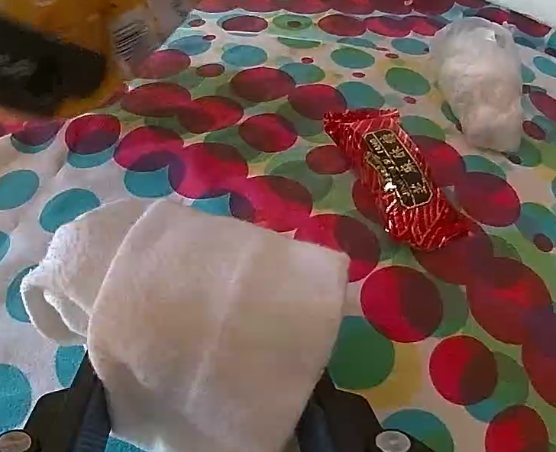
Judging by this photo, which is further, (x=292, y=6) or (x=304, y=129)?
(x=292, y=6)

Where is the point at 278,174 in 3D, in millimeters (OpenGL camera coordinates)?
(0, 20, -184)

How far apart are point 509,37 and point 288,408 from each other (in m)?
0.21

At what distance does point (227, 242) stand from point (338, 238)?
0.07 metres

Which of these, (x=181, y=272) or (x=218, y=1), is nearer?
(x=181, y=272)

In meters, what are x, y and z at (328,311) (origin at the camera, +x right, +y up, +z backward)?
(0.010, -0.017, -0.093)

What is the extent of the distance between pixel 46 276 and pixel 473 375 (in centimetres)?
12.4

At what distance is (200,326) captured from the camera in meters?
0.09

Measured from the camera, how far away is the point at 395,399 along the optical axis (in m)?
0.13

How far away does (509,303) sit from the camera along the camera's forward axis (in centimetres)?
14.9

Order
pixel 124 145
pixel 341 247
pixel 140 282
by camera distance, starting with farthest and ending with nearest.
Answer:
1. pixel 124 145
2. pixel 341 247
3. pixel 140 282

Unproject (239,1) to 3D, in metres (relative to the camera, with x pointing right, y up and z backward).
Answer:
(-0.022, 0.154, -0.296)

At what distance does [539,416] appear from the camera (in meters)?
0.12

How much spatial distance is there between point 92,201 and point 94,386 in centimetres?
9.9

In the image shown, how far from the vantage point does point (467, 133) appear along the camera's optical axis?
198 millimetres

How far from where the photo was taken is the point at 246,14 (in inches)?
11.03

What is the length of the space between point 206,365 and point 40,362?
71mm

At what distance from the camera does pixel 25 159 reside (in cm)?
18.7

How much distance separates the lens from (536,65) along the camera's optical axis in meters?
0.26

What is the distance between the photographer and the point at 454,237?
0.531 ft

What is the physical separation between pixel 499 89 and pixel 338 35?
11.4cm

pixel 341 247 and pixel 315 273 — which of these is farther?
pixel 341 247

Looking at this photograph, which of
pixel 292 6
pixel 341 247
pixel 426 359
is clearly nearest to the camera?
pixel 426 359
